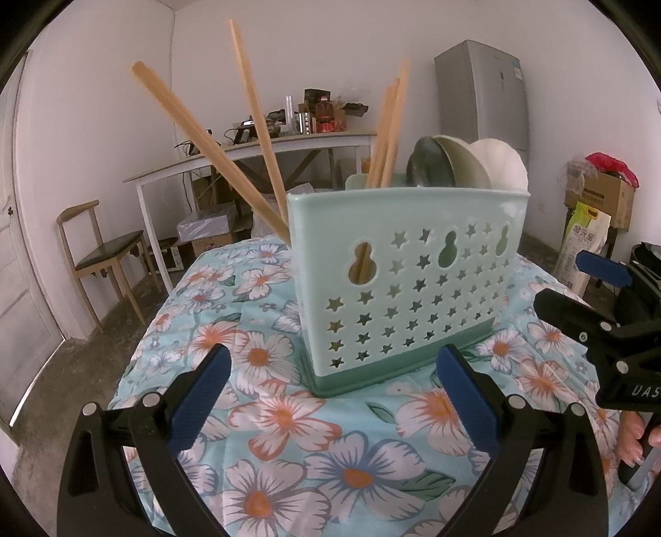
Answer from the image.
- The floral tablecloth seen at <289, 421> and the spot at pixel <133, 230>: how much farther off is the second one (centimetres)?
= 128.9
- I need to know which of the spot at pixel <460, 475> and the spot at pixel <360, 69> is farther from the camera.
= spot at pixel <360, 69>
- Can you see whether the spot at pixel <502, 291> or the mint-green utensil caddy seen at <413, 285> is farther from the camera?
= spot at pixel <502, 291>
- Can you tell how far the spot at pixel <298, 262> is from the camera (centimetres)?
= 12.6
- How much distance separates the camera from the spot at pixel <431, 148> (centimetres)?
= 14.0
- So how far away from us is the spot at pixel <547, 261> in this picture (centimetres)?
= 139.4
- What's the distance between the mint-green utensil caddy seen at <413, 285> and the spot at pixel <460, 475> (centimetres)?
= 12.2
